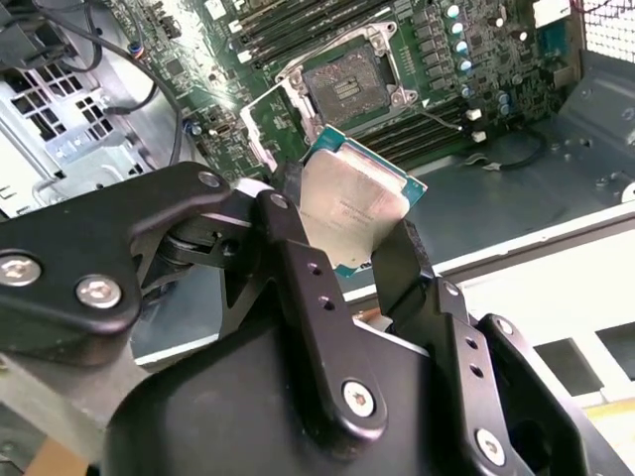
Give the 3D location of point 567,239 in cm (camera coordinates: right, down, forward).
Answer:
(14.3, 0.2, 22.2)

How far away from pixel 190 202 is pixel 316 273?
3.4cm

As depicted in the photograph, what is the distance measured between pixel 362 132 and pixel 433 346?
0.897 feet

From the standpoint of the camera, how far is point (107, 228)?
0.074 meters

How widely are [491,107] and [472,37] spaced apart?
0.059m

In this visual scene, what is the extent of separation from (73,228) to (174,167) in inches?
1.40

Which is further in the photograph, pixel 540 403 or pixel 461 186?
pixel 461 186

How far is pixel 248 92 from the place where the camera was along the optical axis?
12.92 inches

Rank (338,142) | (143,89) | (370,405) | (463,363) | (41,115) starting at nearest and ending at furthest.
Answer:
(370,405) → (463,363) → (338,142) → (41,115) → (143,89)

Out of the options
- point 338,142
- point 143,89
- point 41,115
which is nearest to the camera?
point 338,142

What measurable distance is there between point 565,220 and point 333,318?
0.207 m

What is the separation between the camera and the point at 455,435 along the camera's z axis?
0.220 ft

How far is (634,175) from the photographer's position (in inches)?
8.20

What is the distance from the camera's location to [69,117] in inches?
12.14

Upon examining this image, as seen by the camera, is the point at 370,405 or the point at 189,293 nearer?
the point at 370,405

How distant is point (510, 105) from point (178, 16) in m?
0.275

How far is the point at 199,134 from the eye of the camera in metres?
0.349

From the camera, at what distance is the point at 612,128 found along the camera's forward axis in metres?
0.231

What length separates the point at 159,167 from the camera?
0.382 metres

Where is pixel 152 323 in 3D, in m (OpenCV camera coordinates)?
(-0.141, 0.076, 0.338)

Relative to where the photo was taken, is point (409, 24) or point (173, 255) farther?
point (409, 24)

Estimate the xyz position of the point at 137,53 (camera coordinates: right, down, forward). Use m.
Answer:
(-0.135, -0.139, 0.296)

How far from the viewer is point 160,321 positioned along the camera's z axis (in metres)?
0.334
